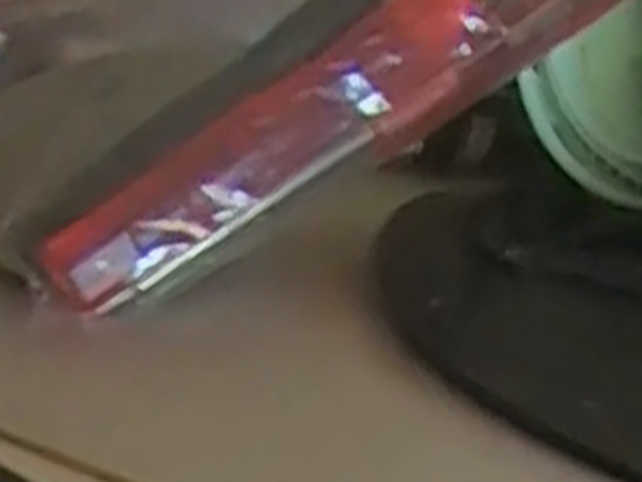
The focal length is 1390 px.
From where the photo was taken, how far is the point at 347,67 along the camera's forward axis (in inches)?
5.23

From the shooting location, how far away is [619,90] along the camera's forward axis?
0.596 feet

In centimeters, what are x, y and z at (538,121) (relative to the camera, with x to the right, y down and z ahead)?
(2.7, -1.5, 17.2)

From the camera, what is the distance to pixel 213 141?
0.428ft

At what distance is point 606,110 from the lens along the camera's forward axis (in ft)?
0.588

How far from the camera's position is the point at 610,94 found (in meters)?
0.180

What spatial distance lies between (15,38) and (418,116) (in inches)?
2.48

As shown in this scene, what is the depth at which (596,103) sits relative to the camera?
0.178m

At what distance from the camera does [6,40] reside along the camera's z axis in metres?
0.179

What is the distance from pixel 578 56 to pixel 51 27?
0.219 ft

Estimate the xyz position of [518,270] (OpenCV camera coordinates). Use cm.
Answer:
(2.1, 0.3, 14.9)

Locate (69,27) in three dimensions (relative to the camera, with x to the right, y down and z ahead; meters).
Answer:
(-0.032, -0.027, 0.182)

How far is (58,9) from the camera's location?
0.180 m

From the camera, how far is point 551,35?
14.6 centimetres
